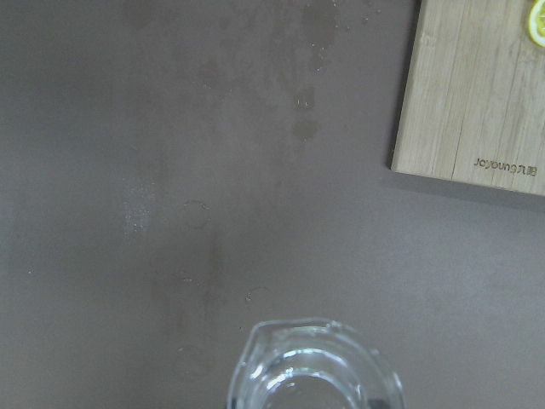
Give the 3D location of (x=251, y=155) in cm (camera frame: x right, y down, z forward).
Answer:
(-2.5, -5.4, 44.7)

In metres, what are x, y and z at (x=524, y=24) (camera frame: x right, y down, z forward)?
(0.270, -0.192, 0.420)

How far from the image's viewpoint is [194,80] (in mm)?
439

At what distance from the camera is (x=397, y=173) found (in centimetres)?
45.0

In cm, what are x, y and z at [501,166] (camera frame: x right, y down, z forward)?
(25.1, -4.0, 43.4)

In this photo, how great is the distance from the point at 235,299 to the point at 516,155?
1.163 ft

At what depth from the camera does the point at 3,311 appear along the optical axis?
0.459 meters

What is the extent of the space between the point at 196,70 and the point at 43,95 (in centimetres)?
17.3

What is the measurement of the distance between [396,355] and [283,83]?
0.345 m

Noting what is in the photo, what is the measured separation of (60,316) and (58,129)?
216 millimetres

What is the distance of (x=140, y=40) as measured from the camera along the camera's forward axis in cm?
43.5

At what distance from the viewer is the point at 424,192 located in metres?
0.452

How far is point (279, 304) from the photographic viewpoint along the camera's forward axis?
0.462 m

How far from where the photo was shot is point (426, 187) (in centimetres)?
45.2

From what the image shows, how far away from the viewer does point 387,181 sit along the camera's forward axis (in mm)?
451

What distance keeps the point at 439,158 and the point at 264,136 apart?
195mm

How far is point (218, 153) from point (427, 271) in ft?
0.915

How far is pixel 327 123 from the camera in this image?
445mm
